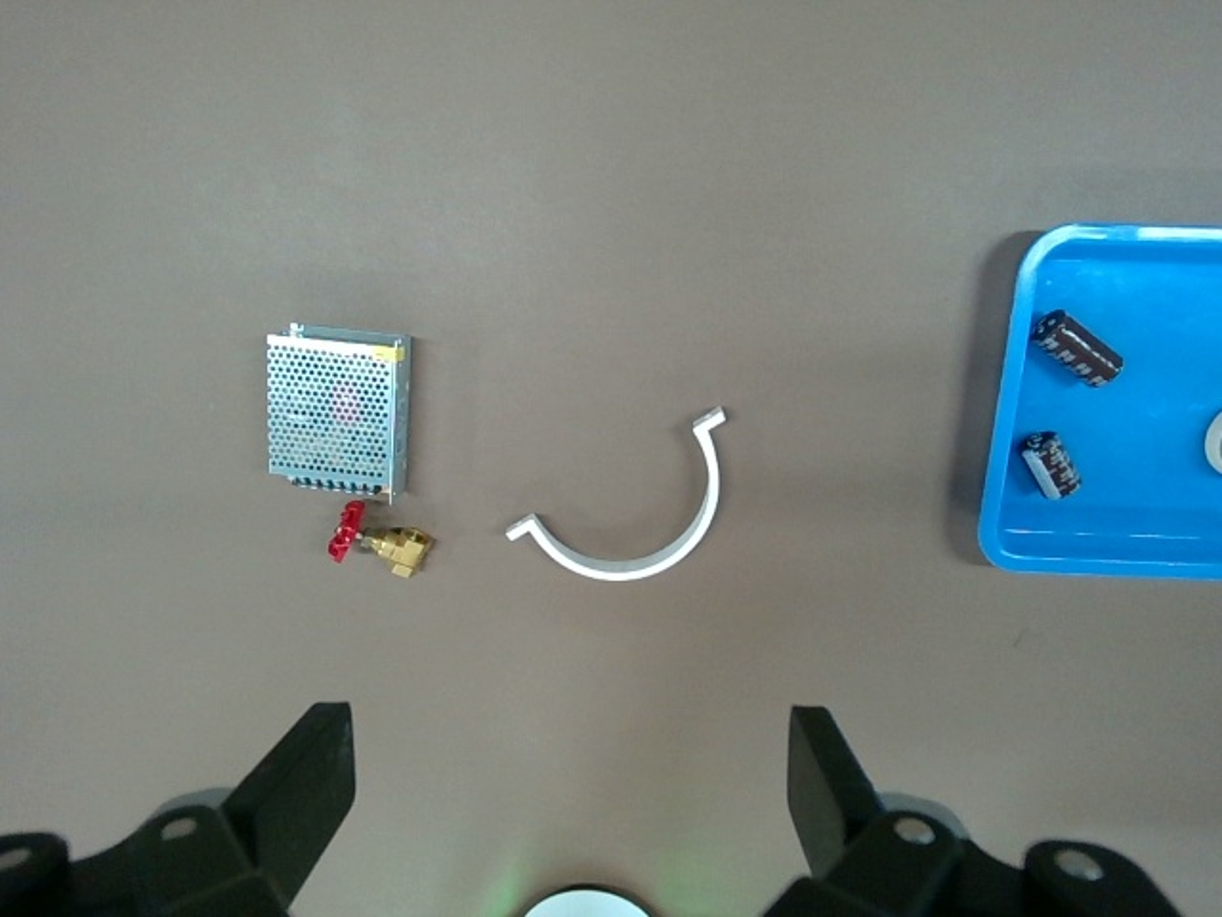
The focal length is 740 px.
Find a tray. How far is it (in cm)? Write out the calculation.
Position in the image: (1142, 285)
Endpoints: (1100, 573), (1110, 225)
Size in pixels = √((1110 − 1100)² + (573 − 225)²) = 348 px
Physical size ≈ 26.4 cm
Distance = focal length × physical size / size in pixels = 740 × 26.4 / 348 = 56.1 cm
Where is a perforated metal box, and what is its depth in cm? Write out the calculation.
Position in the image: (337, 383)
Endpoints: (268, 407), (408, 413)
Size in pixels = √((408 − 268)² + (413 − 407)²) = 140 px
Physical size ≈ 10.6 cm
Distance = focal length × physical size / size in pixels = 740 × 10.6 / 140 = 56.0 cm
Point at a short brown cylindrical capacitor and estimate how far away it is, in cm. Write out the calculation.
Position in the image: (1058, 335)
Endpoints: (1041, 321), (1114, 377)
Size in pixels = √((1114 − 1041)² + (377 − 321)²) = 92 px
Physical size ≈ 6.8 cm
Distance = focal length × physical size / size in pixels = 740 × 6.8 / 92 = 54.7 cm
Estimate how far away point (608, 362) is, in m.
0.58
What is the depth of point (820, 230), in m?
0.55
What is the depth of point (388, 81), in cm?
53.9
